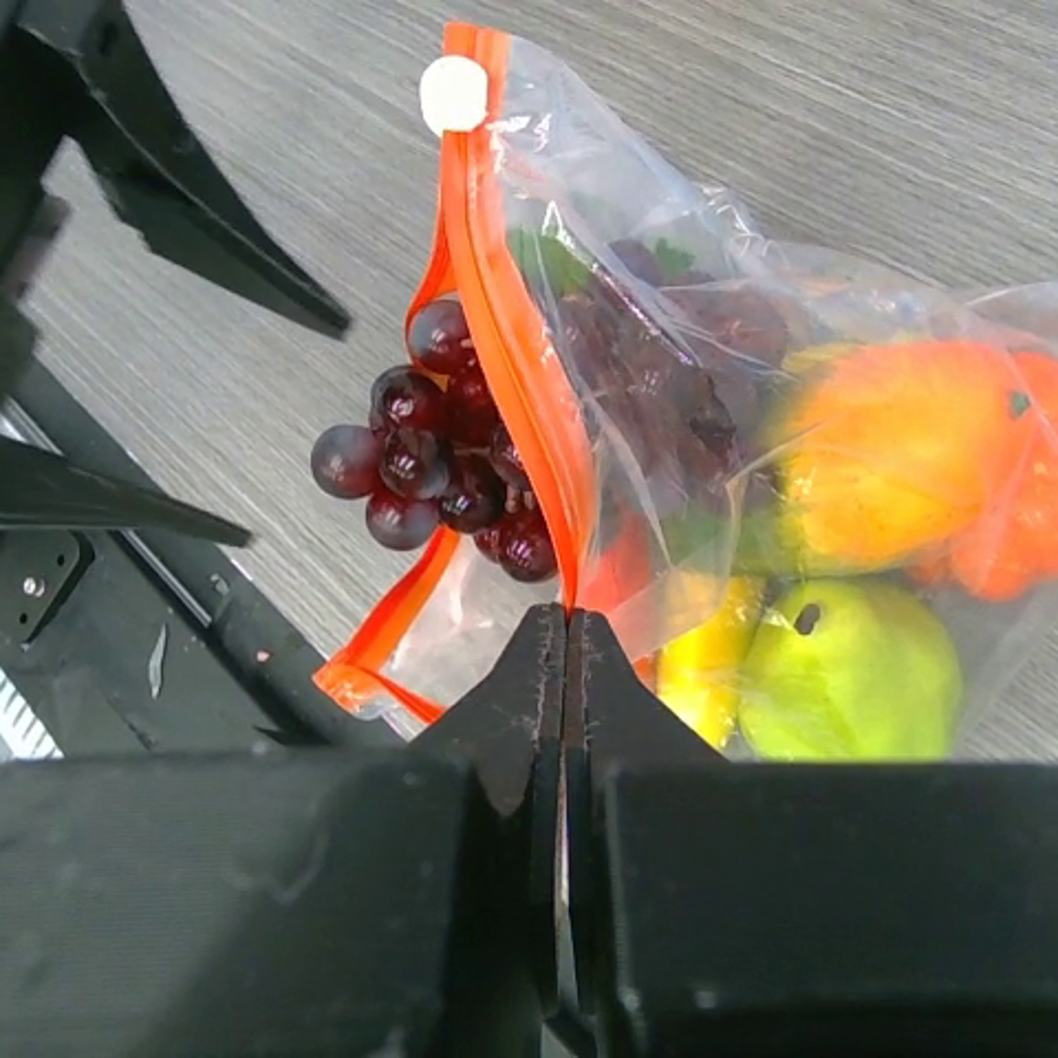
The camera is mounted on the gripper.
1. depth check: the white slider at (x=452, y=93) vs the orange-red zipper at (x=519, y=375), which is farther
The white slider, it's more distant.
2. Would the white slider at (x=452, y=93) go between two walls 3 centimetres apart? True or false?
True.
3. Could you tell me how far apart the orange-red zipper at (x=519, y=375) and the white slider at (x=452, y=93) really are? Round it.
Roughly 0.07 metres.
